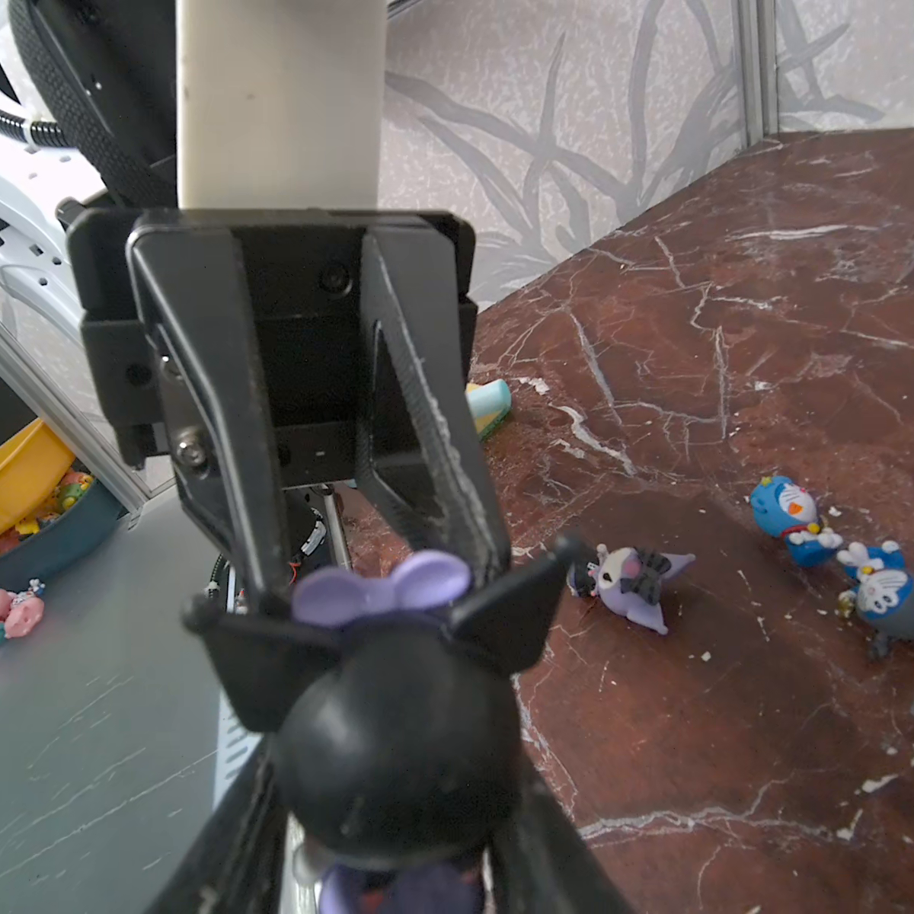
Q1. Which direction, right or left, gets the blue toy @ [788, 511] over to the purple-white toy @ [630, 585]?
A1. left

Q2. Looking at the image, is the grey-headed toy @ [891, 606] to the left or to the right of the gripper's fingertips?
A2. right

